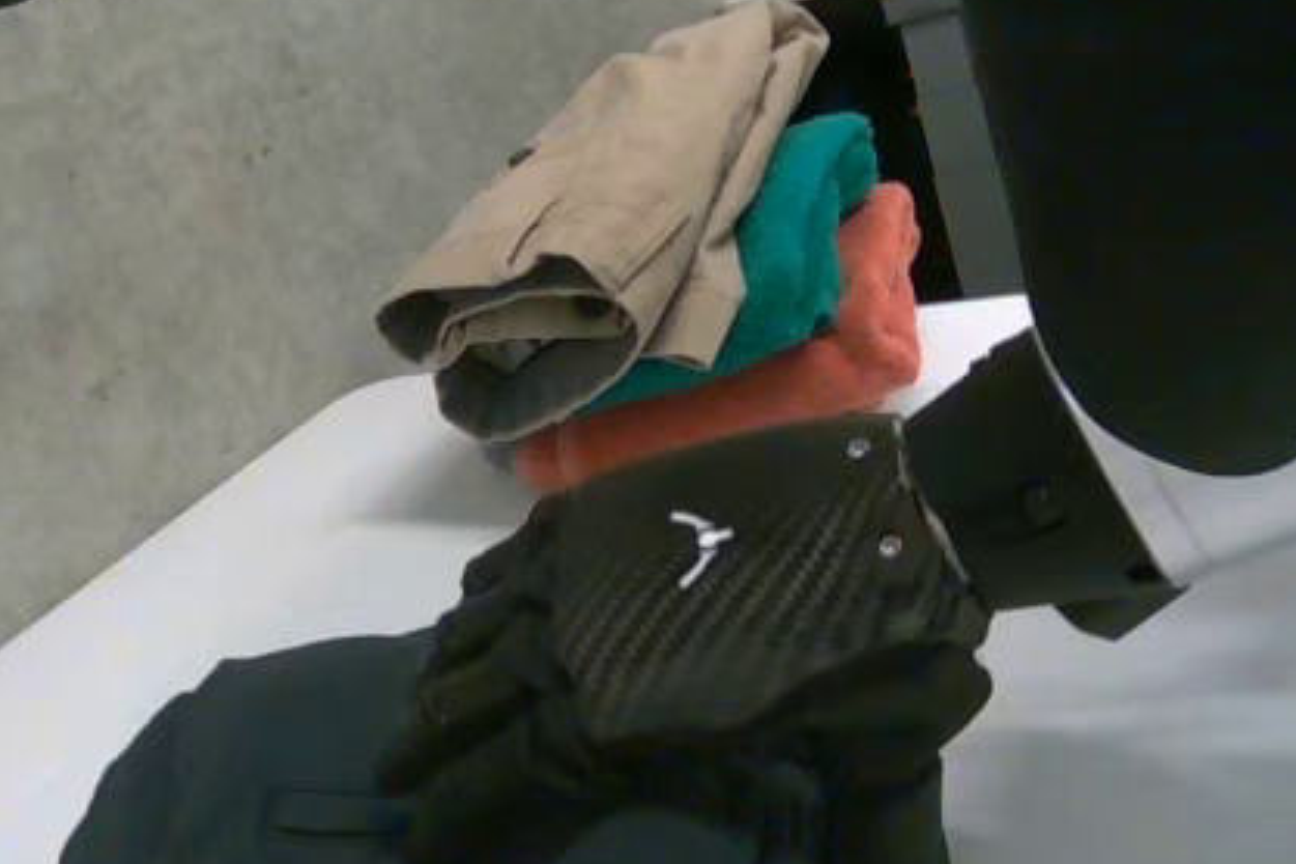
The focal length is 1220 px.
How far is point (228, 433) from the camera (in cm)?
91.0
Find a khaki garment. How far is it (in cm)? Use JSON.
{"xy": [585, 265], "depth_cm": 51.9}
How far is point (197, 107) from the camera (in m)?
0.933
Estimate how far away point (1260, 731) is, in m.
0.351
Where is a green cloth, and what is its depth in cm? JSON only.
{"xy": [822, 172], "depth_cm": 58.3}
